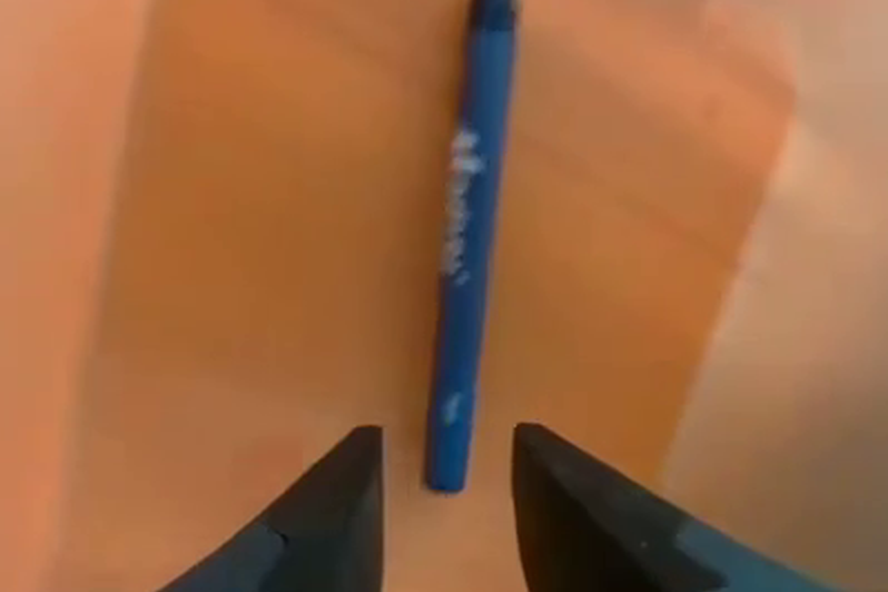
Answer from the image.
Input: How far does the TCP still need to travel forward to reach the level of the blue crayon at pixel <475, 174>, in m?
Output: 0.020 m
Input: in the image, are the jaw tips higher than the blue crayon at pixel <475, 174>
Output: no
